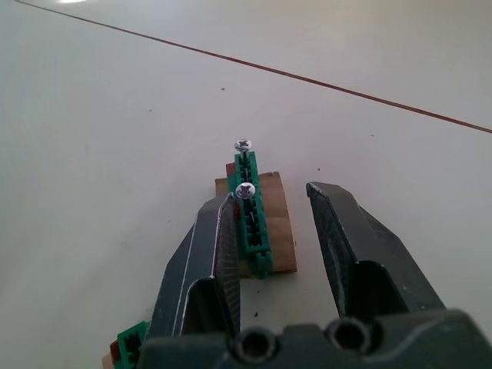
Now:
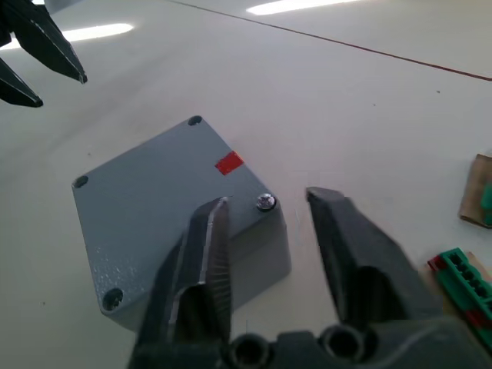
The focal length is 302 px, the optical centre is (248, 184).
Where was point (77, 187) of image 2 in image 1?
moved
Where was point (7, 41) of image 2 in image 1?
out of view
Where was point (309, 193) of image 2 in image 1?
on the gripper
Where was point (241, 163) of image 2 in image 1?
moved
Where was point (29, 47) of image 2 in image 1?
out of view
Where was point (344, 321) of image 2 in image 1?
on the gripper
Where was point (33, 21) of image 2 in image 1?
out of view
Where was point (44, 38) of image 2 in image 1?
out of view
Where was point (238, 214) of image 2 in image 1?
moved
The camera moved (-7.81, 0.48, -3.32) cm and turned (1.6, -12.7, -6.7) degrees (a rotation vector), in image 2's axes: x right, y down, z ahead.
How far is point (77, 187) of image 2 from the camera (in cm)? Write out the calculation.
Same point in image 1: it moved, so can't triangulate
Depth by eye ≈ 13.6 cm
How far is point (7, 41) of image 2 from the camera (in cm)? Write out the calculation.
Same point in image 1: out of view, so can't triangulate
Depth by eye ≈ 17.3 cm
